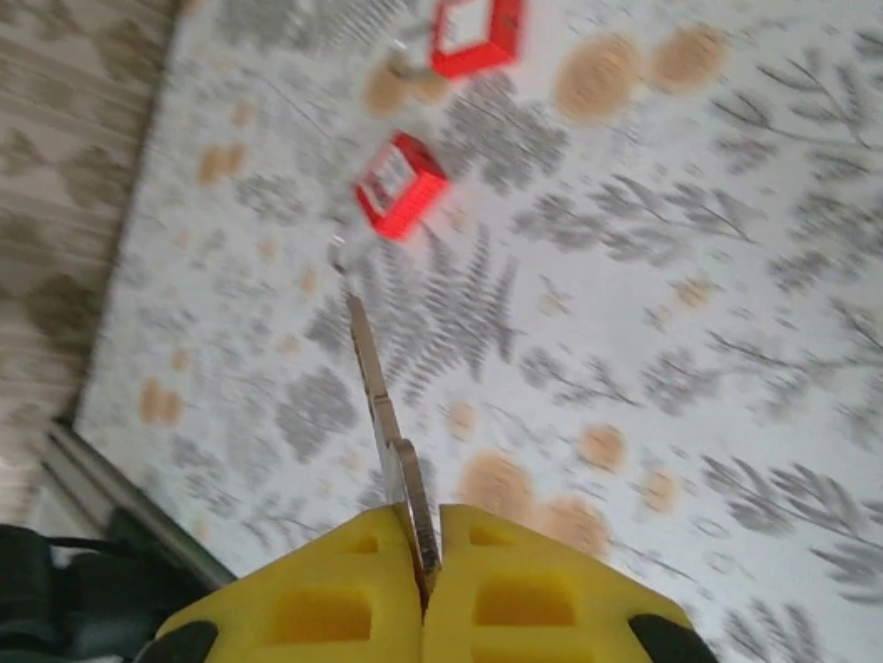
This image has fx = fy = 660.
Question: Checking: how far is the red padlock at x=402, y=181 from my camera right now? Report lengths in metres. Round it. Number only.
Answer: 0.34

Question: What's the actual width across the red padlock at x=402, y=181? Report lengths in metres. Round it. Number only.
Answer: 0.05

